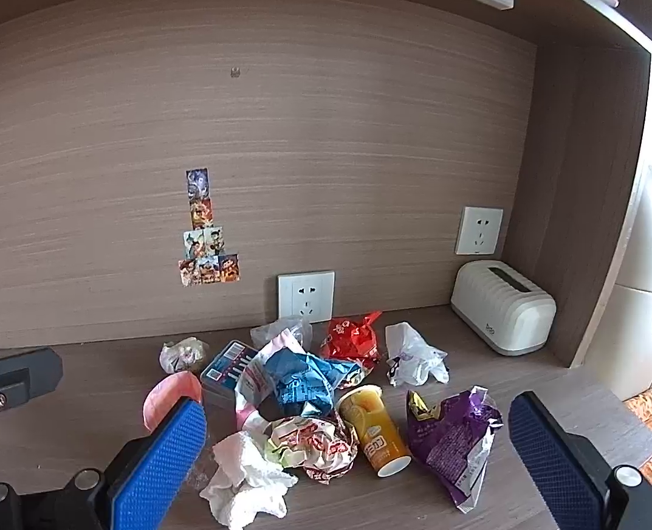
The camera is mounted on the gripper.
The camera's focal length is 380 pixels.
**Question:** How far away does the point at <484, 67> sit from the point where this was shot? (Unit: cm) Format: JSON
**Answer:** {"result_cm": 48.2}

**Question:** How far into the scene is the point at <578, 93>, counting from the camera? (Unit: cm) Format: JSON
**Answer:** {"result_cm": 42.5}

**Question:** How far does the camera sit from the point at <610, 494>? (Unit: cm) Format: JSON
**Answer:** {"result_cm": 5.4}

